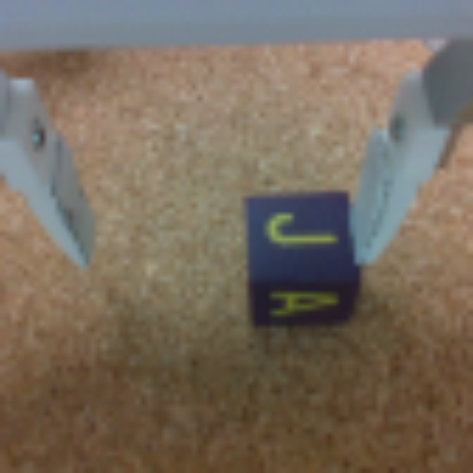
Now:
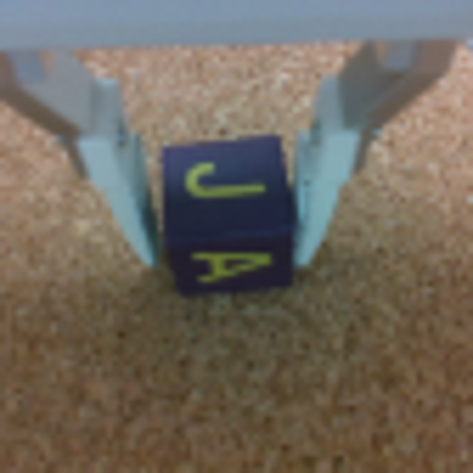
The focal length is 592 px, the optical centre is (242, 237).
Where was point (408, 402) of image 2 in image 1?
[448, 420]
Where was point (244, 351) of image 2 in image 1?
[304, 378]
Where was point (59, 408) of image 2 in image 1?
[145, 430]
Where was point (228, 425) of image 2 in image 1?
[294, 442]
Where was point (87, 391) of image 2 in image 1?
[168, 414]
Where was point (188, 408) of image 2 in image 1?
[259, 428]
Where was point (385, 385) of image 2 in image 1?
[429, 406]
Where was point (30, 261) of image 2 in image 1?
[108, 300]
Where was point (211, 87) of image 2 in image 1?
[253, 138]
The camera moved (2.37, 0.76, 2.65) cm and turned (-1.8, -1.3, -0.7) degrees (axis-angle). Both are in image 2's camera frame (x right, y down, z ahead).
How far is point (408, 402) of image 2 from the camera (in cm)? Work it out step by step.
In image 1: (448, 420)
Lens distortion: small
Without the rotation = (448, 420) rotated by (1.8, 1.3, 0.7) degrees = (459, 404)
Disparity in x = 459 − 408 = 51 px
Pixels from centre = 459 − 242 = 217 px
Depth = (focal length × move right − pixels from centre × move ahead) / disparity = (592 × 2.37 − 217 × 2.65) / 51 = (1403.04 − 575.05) / 51 = 827.99 / 51 = 16.2 cm
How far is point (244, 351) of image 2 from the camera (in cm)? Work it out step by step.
In image 1: (304, 378)
Lens distortion: small
Without the rotation = (304, 378) rotated by (1.8, 1.3, 0.7) degrees = (316, 360)
Disparity in x = 316 − 244 = 72 px
Pixels from centre = 316 − 242 = 74 px
Depth = (focal length × move right − pixels from centre × move ahead) / disparity = (592 × 2.37 − 74 × 2.65) / 72 = (1403.04 − 196.1) / 72 = 1206.94 / 72 = 16.8 cm
